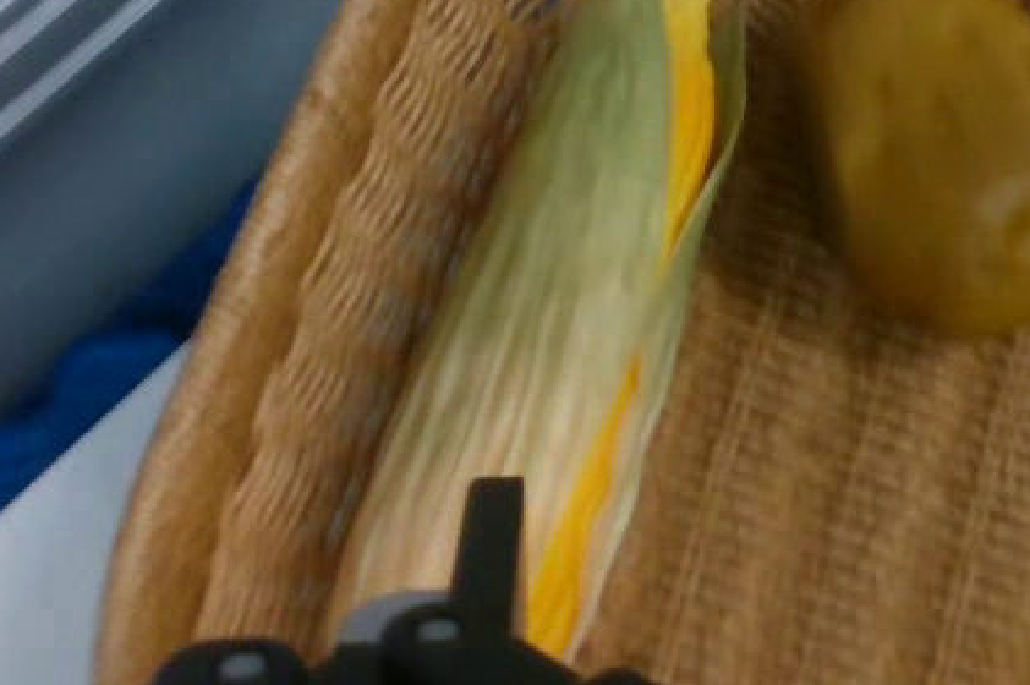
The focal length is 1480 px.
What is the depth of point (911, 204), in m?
0.316
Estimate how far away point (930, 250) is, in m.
0.314
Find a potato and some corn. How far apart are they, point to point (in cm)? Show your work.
Potato: pixel (945, 135), depth ≈ 31.7 cm
Corn: pixel (527, 353), depth ≈ 30.2 cm
Offset in the image plane ≈ 10.0 cm
Depth offset = 31.7 - 30.2 = 1.5 cm
Total distance = √(offset in the image plane² + depth offset²) = √(10.0² + 1.5²) = 10.1 cm
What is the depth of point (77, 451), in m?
0.354
